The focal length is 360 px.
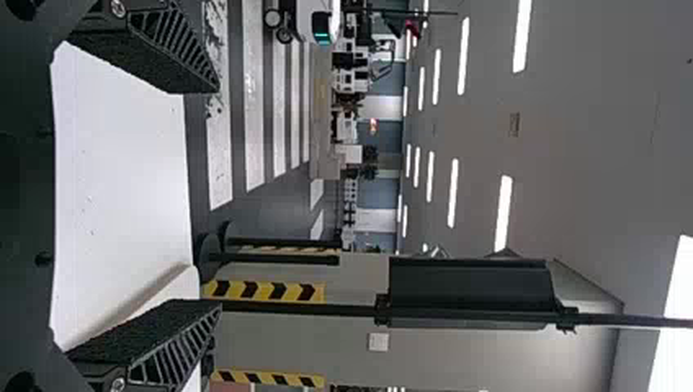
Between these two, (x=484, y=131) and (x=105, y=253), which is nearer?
(x=105, y=253)

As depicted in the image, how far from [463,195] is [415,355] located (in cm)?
399.0

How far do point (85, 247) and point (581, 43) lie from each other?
3401 mm

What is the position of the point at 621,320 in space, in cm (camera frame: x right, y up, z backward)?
(108.5, -51.0, -141.4)

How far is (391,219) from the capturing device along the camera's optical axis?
13138 millimetres

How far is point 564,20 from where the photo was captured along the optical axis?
9.859ft

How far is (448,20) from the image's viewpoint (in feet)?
24.109

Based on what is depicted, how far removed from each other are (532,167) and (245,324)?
2966 millimetres

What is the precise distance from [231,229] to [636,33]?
3043 mm

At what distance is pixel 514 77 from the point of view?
4.014m

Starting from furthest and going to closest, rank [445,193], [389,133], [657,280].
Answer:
[389,133] > [445,193] > [657,280]

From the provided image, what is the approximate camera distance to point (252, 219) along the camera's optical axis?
333.6 cm

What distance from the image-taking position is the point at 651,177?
6.653 feet

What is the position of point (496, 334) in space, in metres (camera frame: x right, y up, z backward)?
(0.941, -0.914, -2.308)

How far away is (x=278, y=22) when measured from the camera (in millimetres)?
3420

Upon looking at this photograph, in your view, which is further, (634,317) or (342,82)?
(342,82)

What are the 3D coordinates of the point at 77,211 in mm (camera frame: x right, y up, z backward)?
(-286, -18, -366)

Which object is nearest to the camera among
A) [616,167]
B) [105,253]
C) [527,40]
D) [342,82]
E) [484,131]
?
[105,253]

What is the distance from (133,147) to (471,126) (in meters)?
5.708

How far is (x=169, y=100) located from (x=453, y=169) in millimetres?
6362

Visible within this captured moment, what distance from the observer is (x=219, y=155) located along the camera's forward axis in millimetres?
2536

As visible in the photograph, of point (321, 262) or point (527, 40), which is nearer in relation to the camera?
point (321, 262)

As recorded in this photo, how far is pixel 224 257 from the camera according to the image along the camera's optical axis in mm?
2293
